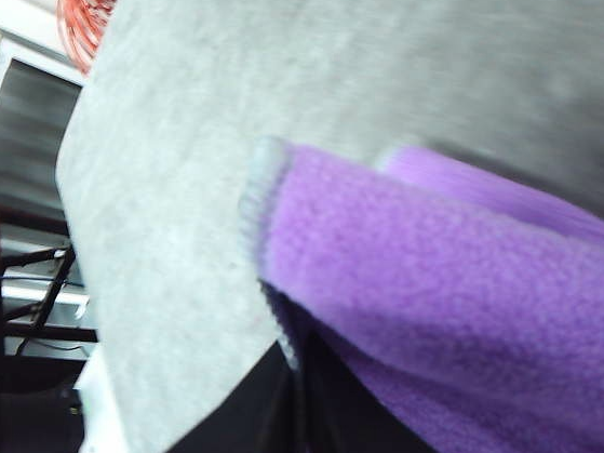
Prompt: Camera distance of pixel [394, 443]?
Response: 75 millimetres.

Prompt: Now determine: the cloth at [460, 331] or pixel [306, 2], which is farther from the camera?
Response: Pixel [306, 2].

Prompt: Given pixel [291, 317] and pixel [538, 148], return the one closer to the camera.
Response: Pixel [291, 317].

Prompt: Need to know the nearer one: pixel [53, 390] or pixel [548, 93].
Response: Pixel [548, 93].

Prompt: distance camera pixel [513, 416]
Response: 116 millimetres.

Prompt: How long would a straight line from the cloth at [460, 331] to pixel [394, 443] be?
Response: 36 millimetres.

